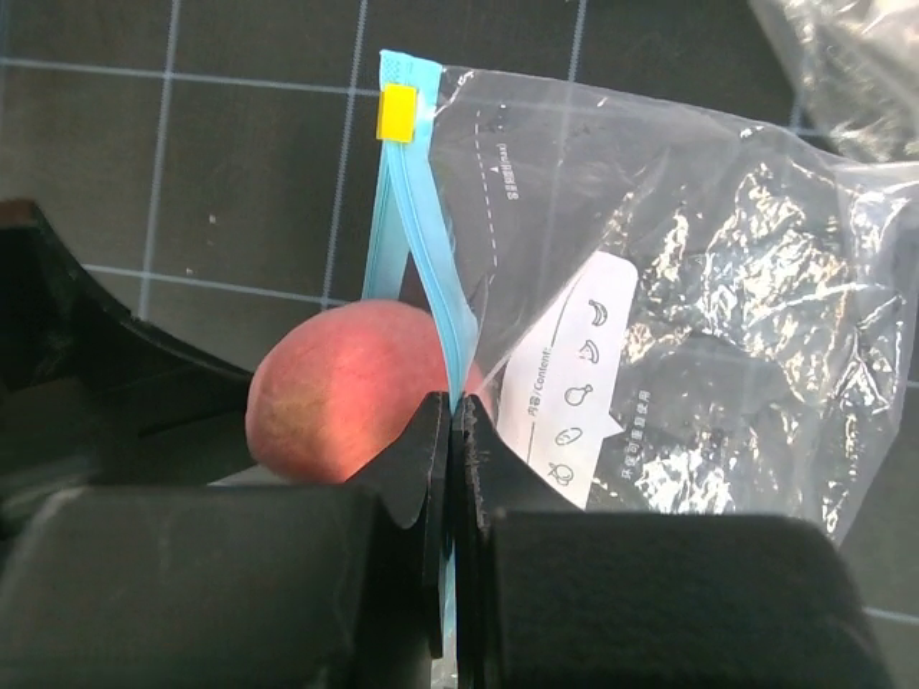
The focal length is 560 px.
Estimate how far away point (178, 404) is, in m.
0.172
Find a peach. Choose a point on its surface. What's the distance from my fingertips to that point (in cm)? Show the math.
Where the fingertips would meet: pixel (451, 411), depth ≈ 14.9 cm
Peach: pixel (338, 389), depth ≈ 15.5 cm
Ahead = object depth − fingertip depth = 15.5 − 14.9 = 0.6 cm
Right of the fingertips ≈ -3.1 cm
Down from the fingertips ≈ -0.5 cm
Straight-line distance = √(ahead² + right² + down²) = √(0.6² + (-3.1)² + (-0.5)²) = 3.2 cm
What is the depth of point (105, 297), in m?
0.153
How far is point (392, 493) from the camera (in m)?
0.082
